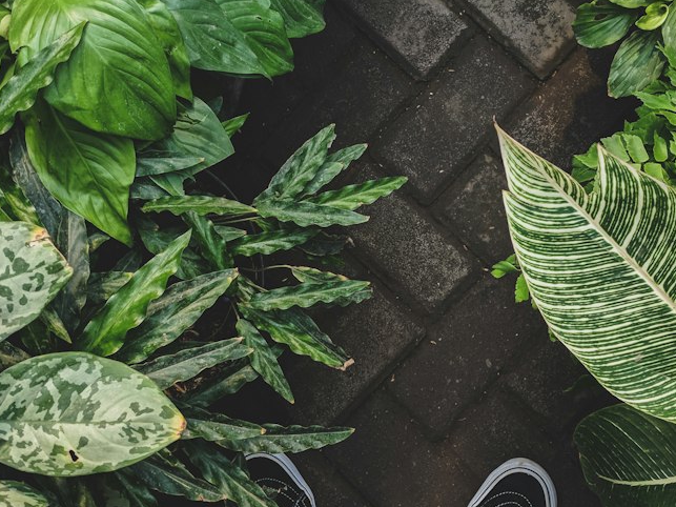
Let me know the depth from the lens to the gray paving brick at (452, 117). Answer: 143.5 cm.
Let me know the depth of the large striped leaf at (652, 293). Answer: 97.2 cm.
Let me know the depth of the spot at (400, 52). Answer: 144.3 cm.
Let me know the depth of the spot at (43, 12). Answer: 107.1 cm.
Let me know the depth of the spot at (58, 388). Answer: 94.0 cm.
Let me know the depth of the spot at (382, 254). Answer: 141.6 cm.
